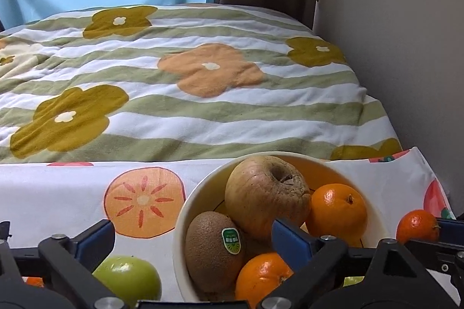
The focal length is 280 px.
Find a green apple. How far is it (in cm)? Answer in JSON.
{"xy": [131, 278], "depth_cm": 17.9}
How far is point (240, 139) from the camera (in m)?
0.589
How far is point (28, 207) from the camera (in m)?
0.260
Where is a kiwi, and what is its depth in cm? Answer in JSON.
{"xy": [215, 249], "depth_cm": 19.7}
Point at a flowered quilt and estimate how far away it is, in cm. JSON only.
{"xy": [144, 83], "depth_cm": 69.9}
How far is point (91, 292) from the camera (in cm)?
6.6
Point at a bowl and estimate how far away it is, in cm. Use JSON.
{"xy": [207, 196], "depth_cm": 24.8}
